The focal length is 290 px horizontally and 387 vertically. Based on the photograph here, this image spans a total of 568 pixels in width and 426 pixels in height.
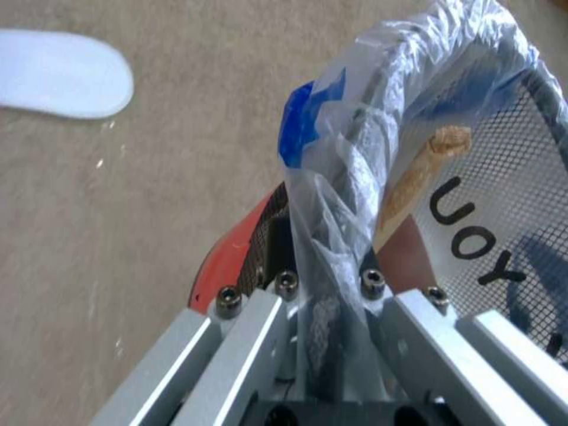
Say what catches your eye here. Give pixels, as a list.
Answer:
- crinkled bag [354, 177]

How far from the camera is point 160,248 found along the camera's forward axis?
1.405ft

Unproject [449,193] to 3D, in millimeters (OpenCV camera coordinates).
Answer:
(113, -9, 197)

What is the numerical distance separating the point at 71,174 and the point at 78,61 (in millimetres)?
146

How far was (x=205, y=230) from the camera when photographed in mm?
468

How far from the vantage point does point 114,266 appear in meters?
0.40

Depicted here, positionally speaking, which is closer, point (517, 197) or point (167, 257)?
point (517, 197)

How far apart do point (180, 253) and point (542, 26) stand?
206.9cm

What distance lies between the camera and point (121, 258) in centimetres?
40.3

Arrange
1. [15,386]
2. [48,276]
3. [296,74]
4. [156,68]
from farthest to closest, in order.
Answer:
[296,74] > [156,68] > [48,276] > [15,386]

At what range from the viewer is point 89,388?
34.8cm

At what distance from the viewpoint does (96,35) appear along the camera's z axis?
48.0 cm

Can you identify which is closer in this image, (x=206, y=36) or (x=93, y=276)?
(x=93, y=276)

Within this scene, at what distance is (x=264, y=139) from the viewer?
0.57m

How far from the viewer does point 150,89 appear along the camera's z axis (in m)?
0.49

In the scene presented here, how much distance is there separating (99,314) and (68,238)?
0.09m

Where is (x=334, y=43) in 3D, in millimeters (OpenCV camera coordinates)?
(131, -327, 751)
